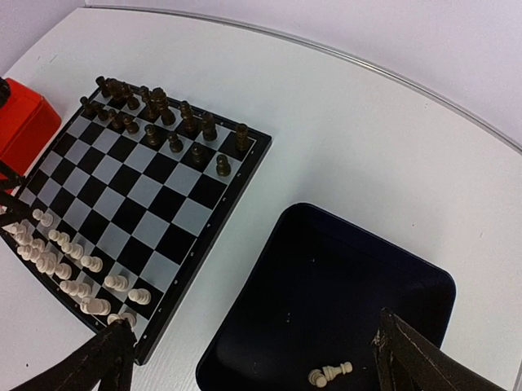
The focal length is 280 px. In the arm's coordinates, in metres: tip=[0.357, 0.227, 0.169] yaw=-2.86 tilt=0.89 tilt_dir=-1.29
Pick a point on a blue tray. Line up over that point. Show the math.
Blue tray: at (351, 277)
Where the gripper would land: (255, 325)
Offset right in the picture ≈ 0.099 m
Offset up in the picture ≈ 0.042 m
Picture right, in the arm's axes = (cos(yaw), sin(yaw)) = (cos(-2.86), sin(-2.86)) = (-0.961, -0.278)
Picture up, in the arm's axes = (-sin(yaw), cos(yaw)) = (0.278, -0.961)
Move = offset right × picture right + offset up × picture up = 0.099 × (-0.961, -0.278) + 0.042 × (0.278, -0.961) = (-0.083, -0.068) m
Goal = tip + move = (0.357, 0.227) + (-0.083, -0.068) = (0.274, 0.159) m
Length of the move = √((-0.083)² + (-0.068)²) = 0.107 m
Lined up before the move (within 0.02 m)? 0.107 ≥ 0.02, so no
